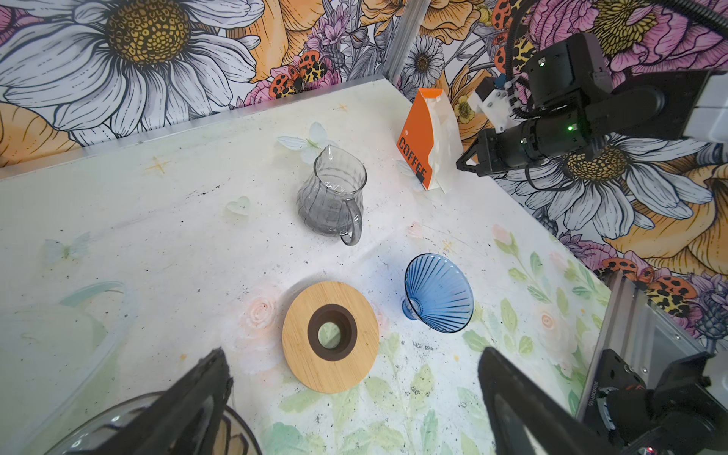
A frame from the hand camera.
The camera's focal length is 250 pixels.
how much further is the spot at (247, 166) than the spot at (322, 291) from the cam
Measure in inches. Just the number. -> 3.9
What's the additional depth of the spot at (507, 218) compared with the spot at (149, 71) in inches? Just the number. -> 6.8
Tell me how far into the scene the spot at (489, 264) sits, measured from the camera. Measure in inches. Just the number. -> 18.6
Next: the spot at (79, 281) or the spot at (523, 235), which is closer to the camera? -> spot at (79, 281)
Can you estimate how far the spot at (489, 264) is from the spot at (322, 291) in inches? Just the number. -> 12.6
